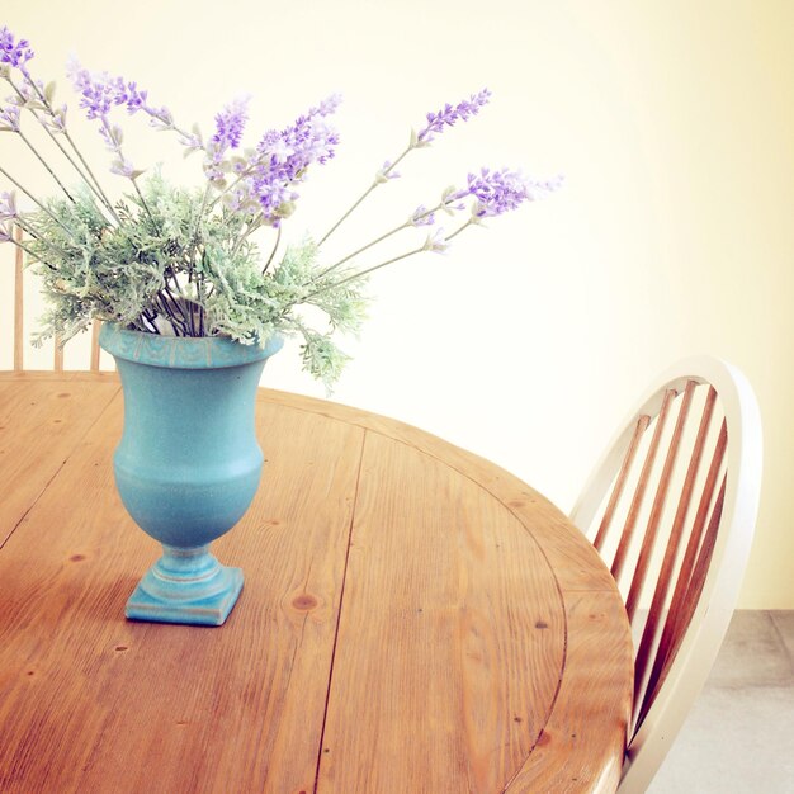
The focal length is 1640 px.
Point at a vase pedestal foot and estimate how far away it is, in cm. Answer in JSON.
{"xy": [185, 589], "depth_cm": 152.1}
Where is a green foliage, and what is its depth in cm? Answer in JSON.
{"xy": [187, 274], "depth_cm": 148.5}
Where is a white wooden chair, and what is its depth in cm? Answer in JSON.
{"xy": [677, 539], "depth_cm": 168.8}
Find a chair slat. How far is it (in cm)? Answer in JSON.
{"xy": [672, 549], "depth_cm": 167.5}
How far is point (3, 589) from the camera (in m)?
1.546
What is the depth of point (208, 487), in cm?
146.7
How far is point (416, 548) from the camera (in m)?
1.684
